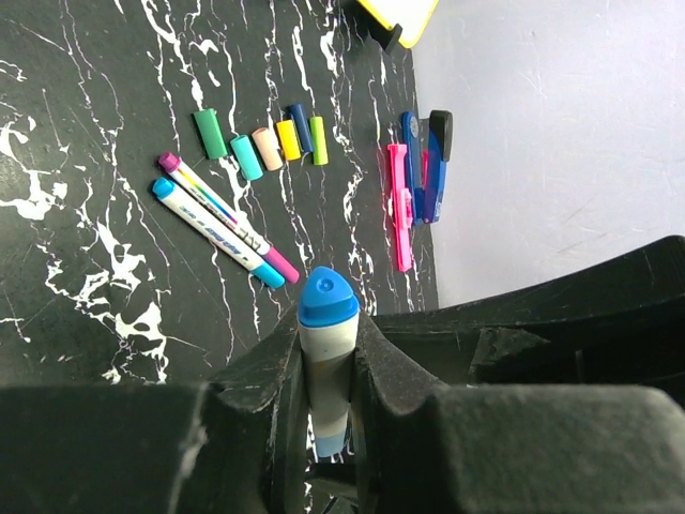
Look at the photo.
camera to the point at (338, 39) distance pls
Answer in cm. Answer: 41.8cm.
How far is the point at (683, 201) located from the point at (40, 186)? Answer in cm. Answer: 65.9cm.
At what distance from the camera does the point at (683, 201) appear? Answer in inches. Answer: 20.4in.
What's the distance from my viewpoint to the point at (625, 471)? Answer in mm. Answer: 30mm.
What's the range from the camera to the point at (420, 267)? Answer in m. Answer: 0.609m.
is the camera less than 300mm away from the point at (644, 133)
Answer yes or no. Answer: No.
